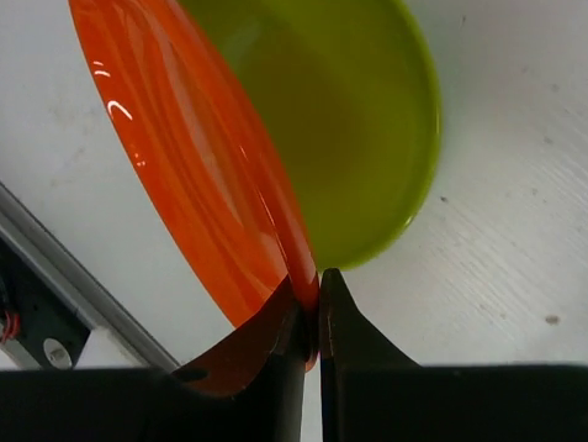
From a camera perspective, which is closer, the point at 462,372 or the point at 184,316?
the point at 462,372

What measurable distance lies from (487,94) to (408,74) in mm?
33

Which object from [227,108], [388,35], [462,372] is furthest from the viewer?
[388,35]

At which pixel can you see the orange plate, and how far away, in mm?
[183, 126], 189 mm

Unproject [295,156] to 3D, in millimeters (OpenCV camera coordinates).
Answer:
(1, -31, 233)

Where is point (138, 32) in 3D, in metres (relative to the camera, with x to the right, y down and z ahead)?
(-0.054, -0.065, 0.173)

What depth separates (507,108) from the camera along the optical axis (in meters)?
0.185

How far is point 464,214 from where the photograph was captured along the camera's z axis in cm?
20.8

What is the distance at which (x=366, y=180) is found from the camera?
0.722 feet

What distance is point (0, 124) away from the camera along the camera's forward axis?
34.8 cm

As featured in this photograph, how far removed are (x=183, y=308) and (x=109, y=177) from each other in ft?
0.309

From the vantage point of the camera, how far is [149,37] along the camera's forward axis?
0.558 feet

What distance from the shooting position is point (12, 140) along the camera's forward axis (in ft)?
1.138

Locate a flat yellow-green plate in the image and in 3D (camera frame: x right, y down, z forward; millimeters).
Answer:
(343,101), at (22, -52, 213)

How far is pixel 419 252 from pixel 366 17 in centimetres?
10.6

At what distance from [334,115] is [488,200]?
7.7cm

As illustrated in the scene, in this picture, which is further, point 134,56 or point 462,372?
point 134,56

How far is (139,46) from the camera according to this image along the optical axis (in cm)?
17.7

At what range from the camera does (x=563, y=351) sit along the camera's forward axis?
0.206 meters
